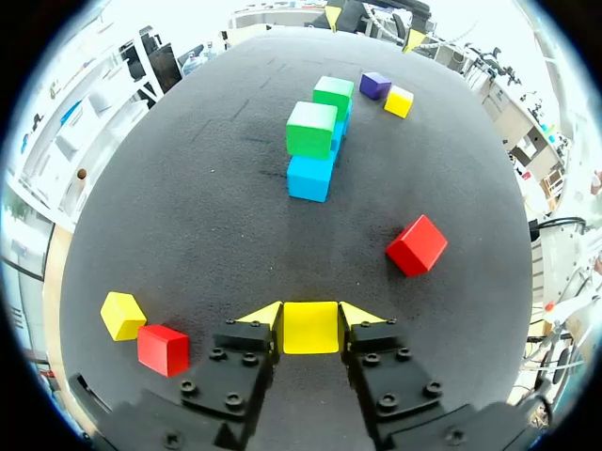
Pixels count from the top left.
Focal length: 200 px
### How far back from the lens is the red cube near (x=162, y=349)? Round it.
From the viewpoint of this photo, the red cube near (x=162, y=349) is 0.09 metres away.

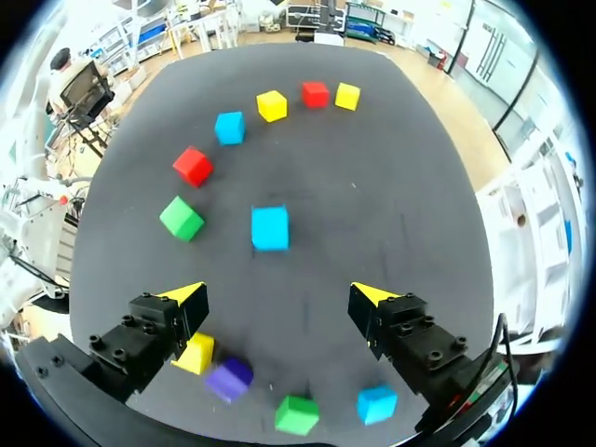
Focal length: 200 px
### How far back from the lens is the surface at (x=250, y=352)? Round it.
From the viewpoint of this photo, the surface at (x=250, y=352) is 0.15 metres away.

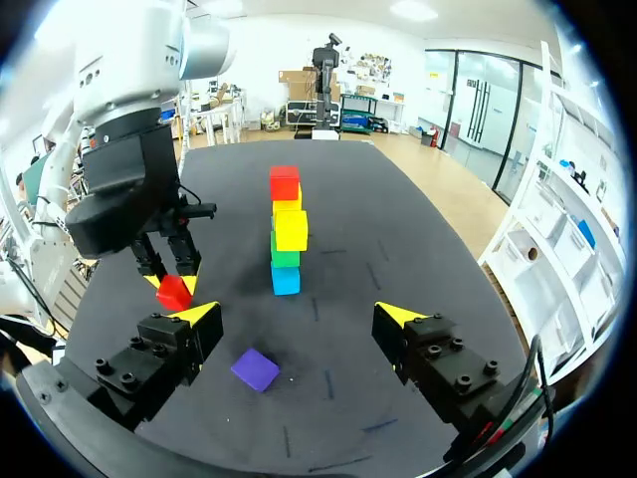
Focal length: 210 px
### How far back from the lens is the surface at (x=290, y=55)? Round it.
From the viewpoint of this photo, the surface at (x=290, y=55) is 2.92 metres away.

